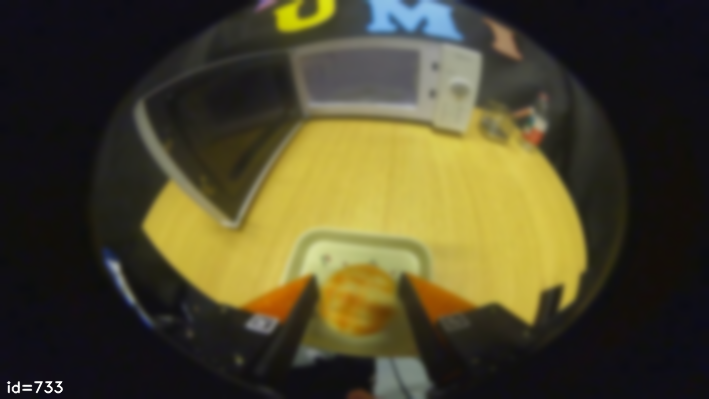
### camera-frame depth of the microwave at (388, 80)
I'd estimate 11.5 inches.

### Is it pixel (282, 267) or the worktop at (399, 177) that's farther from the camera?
My answer is the worktop at (399, 177).

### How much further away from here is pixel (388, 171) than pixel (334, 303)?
Approximately 6.1 inches.

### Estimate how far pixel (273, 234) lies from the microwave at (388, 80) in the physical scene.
It comes to 15.7 inches.

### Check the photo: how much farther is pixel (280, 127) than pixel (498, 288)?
Roughly 5.9 inches.

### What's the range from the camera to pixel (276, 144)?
Maybe 11.7 inches.

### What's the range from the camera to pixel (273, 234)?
Pixel (273, 234) sits about 8.8 inches away.

